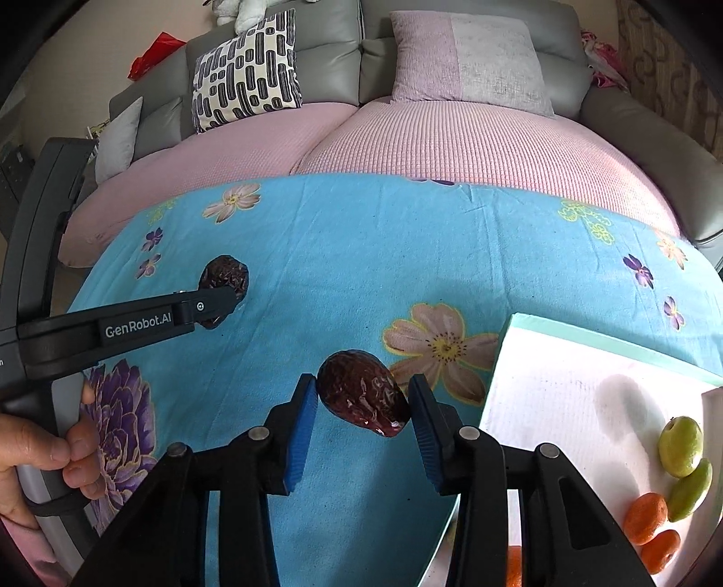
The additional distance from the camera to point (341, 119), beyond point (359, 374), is 52 cm.
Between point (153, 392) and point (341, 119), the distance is 75 cm.
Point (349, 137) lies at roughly 40 cm from the camera.
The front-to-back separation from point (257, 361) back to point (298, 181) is 13 cm.
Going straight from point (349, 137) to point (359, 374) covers 43 cm.
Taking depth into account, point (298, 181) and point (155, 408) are 30 cm apart.
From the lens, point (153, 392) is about 18 cm away.
